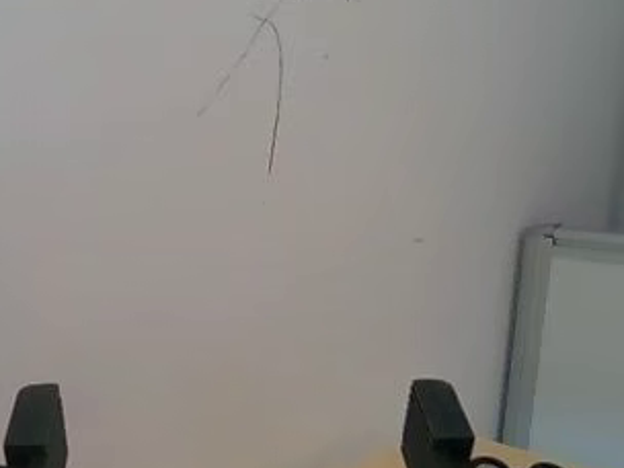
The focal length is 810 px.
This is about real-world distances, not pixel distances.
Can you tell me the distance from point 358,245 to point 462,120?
0.19 m

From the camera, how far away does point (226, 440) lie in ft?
1.97

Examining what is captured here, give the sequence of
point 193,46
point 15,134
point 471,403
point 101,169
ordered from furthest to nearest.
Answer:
point 471,403 > point 193,46 > point 101,169 > point 15,134

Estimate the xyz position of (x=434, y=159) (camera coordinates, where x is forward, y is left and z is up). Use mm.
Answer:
(788, -112, 68)

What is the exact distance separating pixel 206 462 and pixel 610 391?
51.3 centimetres

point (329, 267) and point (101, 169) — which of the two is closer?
point (101, 169)

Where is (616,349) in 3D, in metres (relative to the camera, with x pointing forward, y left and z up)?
(0.895, -0.326, -0.127)

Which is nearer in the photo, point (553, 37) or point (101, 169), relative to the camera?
point (101, 169)

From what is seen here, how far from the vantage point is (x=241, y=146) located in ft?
1.92

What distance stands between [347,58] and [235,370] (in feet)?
0.87

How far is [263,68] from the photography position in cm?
59.5

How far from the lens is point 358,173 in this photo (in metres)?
0.70

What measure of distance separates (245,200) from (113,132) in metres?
0.13

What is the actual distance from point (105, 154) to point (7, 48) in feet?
0.28

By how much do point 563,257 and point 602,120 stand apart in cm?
25.4

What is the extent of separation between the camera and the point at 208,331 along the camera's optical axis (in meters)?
0.57

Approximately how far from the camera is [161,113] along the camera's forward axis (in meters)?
0.52

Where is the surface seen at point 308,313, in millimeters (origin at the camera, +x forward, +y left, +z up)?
(664, 3, -65)

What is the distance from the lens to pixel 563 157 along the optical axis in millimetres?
1011

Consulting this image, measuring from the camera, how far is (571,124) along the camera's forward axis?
1.02 m

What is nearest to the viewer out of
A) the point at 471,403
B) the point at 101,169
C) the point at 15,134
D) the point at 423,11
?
the point at 15,134

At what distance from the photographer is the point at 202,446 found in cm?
58.0

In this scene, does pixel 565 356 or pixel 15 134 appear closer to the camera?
pixel 15 134
